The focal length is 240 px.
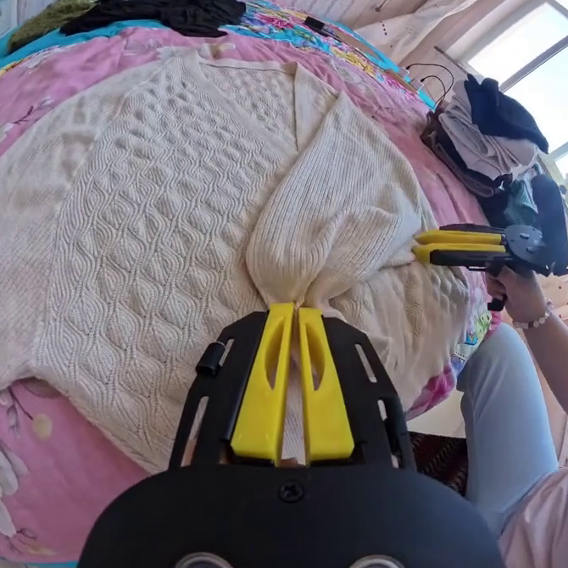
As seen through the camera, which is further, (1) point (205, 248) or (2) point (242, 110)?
(2) point (242, 110)

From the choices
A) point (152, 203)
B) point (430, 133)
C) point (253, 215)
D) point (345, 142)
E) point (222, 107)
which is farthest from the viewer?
point (430, 133)

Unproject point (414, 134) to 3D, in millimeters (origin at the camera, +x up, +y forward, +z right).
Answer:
(497, 621, 412)

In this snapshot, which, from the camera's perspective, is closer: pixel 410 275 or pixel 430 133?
pixel 410 275

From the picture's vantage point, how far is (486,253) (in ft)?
0.724

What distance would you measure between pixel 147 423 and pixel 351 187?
37.0 centimetres

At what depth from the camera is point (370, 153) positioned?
1.324 ft

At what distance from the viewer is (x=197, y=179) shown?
0.238 m

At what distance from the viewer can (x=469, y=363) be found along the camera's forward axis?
487 mm

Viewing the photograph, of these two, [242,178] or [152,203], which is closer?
[152,203]

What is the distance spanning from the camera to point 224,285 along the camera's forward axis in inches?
8.41

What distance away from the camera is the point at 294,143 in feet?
1.139

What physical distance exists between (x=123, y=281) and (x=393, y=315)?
0.956ft

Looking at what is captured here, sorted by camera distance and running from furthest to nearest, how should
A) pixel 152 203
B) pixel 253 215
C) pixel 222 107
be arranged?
1. pixel 222 107
2. pixel 253 215
3. pixel 152 203

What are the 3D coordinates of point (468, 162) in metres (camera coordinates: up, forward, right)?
(0.416, 0.583, 0.591)

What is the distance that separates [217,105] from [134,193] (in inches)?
8.78

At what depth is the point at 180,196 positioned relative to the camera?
220 mm

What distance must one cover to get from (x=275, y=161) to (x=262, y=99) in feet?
0.632

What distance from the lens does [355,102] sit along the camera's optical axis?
0.521 meters

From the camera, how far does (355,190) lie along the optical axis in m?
0.333

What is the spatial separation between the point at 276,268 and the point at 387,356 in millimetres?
162

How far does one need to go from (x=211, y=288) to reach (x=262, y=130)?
26.7 centimetres

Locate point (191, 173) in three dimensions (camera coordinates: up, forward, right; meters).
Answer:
(0.121, 0.237, -0.102)
